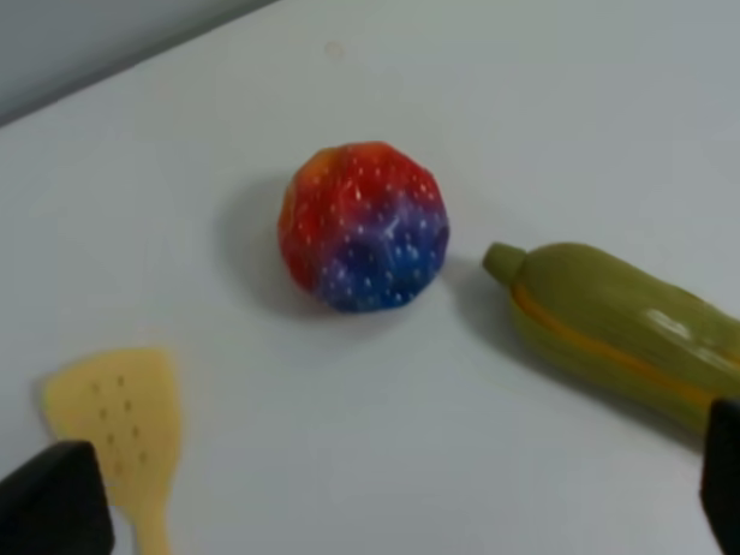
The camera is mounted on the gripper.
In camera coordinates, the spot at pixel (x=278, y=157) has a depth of 34 cm.
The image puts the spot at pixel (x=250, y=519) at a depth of 27 cm.
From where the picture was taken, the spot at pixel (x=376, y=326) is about 30 cm away.
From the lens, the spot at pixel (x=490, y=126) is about 35 cm away.
